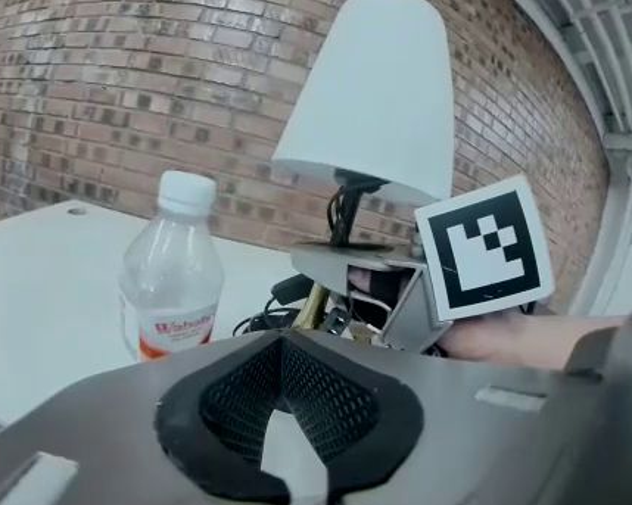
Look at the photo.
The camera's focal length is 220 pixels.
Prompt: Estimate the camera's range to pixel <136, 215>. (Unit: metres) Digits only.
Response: 0.537

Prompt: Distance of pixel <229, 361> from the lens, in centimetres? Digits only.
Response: 8.3

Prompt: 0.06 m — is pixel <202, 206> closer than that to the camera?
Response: Nope.

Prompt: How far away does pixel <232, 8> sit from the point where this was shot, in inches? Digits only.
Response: 14.7

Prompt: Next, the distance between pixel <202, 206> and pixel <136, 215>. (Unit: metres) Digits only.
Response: 0.650

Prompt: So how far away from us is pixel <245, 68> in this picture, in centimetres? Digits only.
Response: 46.5

